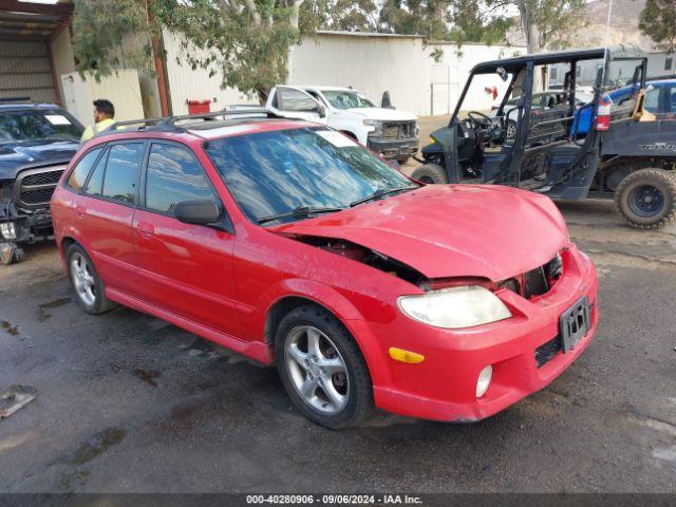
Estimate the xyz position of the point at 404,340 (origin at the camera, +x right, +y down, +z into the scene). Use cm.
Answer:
(31, 41, 256)

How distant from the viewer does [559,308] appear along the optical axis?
9.29 ft

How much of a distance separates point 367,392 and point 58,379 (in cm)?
242

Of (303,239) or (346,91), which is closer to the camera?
(303,239)

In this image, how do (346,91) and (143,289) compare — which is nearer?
(143,289)

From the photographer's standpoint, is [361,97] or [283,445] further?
[361,97]

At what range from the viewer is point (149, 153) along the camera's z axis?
399 centimetres

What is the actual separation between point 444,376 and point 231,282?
1433mm

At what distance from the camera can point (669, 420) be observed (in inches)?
116

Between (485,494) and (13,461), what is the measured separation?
8.21ft

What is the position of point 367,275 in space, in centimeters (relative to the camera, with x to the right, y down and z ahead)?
(14, 11, 268)

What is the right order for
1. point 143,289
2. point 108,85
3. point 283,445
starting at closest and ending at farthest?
point 283,445 → point 143,289 → point 108,85

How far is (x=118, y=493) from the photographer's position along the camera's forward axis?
2.66 m

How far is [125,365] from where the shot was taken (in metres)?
4.04

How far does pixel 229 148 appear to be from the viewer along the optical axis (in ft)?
12.0

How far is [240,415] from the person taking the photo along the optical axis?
3.27m

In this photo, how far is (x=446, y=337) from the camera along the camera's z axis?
97.8 inches

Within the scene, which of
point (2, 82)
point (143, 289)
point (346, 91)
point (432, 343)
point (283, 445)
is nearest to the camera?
point (432, 343)

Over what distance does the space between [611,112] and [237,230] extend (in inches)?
217

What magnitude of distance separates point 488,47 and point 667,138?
26082 millimetres

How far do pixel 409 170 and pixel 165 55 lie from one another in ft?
21.9

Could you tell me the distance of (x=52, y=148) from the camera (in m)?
7.62

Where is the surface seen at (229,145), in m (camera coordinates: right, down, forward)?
(-0.73, -0.73, 3.67)
